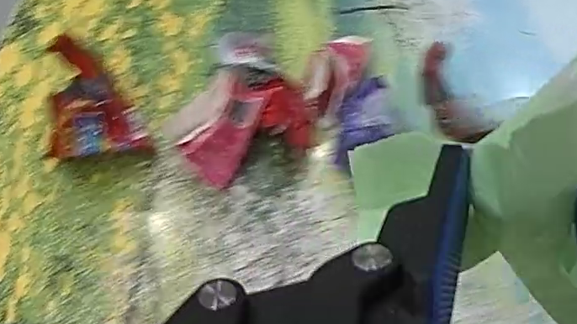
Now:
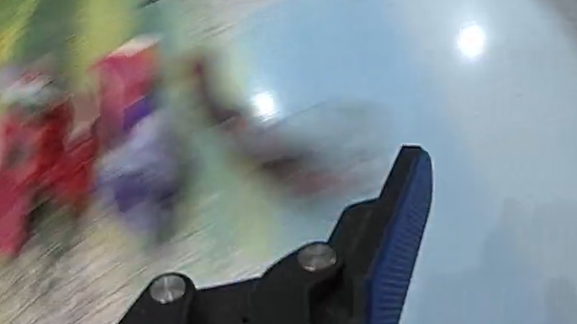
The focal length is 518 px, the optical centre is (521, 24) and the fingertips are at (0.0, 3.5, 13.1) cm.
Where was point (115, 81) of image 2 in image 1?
[341, 64]
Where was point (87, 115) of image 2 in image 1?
[321, 83]
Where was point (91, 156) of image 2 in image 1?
[317, 116]
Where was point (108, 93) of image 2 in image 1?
[336, 72]
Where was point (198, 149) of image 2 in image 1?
[416, 122]
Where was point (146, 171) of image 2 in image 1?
[383, 129]
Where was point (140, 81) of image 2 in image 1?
[361, 68]
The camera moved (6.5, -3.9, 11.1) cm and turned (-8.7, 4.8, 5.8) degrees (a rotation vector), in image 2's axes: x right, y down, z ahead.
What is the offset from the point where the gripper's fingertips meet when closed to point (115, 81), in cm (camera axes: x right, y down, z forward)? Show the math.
Same point in image 1: (341, 64)
Lens distortion: too large to triangulate
Estimated depth ≈ 20.6 cm
Right of the camera ≈ -21.0 cm
Down from the camera ≈ 3.0 cm
Offset = (right, down, depth) - fingertips = (-21.0, 3.0, 20.6) - (0.0, 3.5, 13.1) = (-21.0, -0.5, 7.5) cm
Between the fingers? no
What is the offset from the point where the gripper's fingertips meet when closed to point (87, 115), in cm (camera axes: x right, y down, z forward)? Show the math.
Same point in image 1: (321, 83)
Lens distortion: too large to triangulate
Estimated depth ≈ 18.7 cm
Right of the camera ≈ -21.6 cm
Down from the camera ≈ 4.5 cm
Offset = (right, down, depth) - fingertips = (-21.6, 4.5, 18.7) - (0.0, 3.5, 13.1) = (-21.6, 1.0, 5.6) cm
Between the fingers? no
